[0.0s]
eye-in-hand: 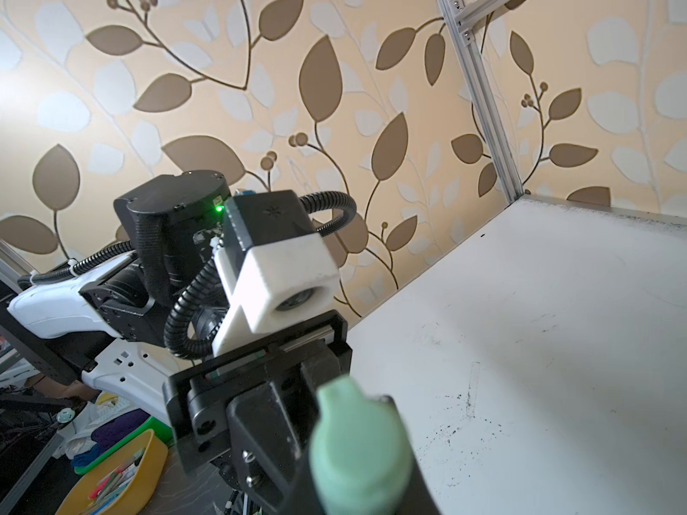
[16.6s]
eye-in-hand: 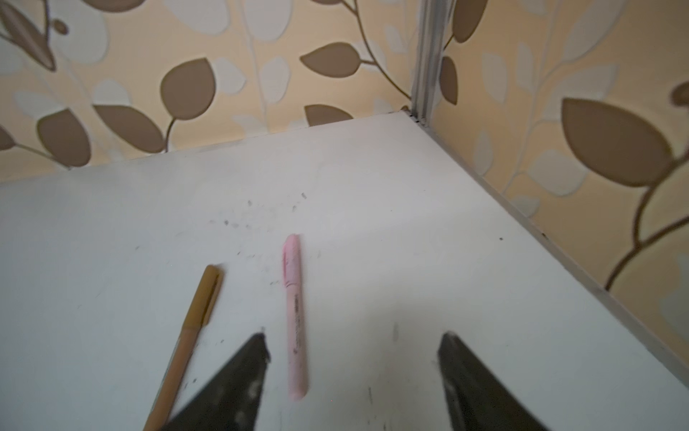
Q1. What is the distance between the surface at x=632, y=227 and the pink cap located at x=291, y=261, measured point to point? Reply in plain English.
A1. Straight line: 0.320 m.

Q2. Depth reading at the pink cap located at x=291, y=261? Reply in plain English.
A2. It's about 0.244 m away.

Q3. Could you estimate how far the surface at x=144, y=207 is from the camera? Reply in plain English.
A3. 0.331 m, roughly.

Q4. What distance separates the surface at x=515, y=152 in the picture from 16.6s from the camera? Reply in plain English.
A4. About 0.328 m.

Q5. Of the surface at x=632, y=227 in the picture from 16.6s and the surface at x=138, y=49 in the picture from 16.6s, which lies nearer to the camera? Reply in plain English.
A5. The surface at x=632, y=227 in the picture from 16.6s.

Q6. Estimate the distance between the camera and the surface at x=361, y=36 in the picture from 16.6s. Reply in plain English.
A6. Looks like 0.429 m.

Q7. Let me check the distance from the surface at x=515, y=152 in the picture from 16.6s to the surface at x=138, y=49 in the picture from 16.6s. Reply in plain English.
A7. approx 0.564 m

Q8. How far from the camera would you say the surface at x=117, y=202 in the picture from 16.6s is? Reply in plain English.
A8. 0.345 m, roughly.

